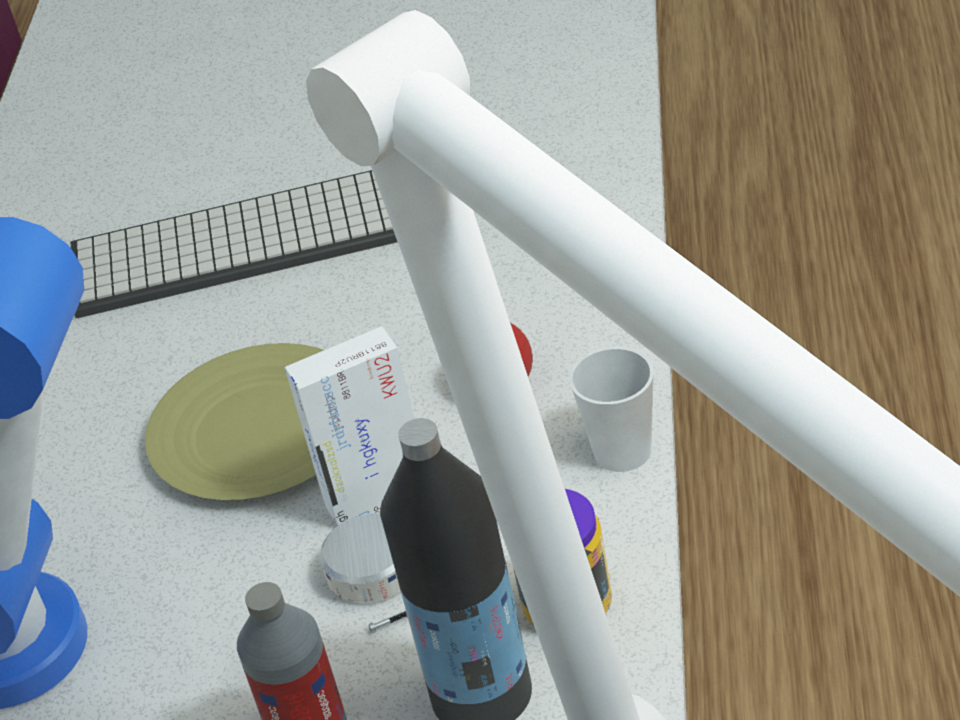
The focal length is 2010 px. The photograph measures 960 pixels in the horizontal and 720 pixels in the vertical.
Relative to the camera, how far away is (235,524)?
1.915 meters

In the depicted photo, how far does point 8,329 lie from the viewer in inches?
58.33

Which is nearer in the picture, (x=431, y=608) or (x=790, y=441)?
(x=790, y=441)

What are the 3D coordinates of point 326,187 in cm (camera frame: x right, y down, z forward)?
(-17.4, -19.5, 227.3)

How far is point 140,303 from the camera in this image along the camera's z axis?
7.195 feet

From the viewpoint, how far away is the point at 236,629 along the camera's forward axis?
1.814 m

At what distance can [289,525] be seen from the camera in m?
1.903

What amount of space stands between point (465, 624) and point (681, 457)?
1.286m

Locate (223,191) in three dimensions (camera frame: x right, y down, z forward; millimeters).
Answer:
(-297, -195, 2328)

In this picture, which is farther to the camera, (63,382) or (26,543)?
(63,382)

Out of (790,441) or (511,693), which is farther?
(511,693)

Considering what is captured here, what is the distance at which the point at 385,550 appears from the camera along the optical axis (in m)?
1.810

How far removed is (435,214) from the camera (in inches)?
48.04

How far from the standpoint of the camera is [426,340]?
2073mm

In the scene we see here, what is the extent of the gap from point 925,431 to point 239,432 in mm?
1176

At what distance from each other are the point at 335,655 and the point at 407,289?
50.1cm

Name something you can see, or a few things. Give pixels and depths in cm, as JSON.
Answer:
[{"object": "bolt", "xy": [386, 621], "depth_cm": 178.4}, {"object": "can", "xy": [359, 561], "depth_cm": 180.5}]

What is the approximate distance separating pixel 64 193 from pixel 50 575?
66.2cm
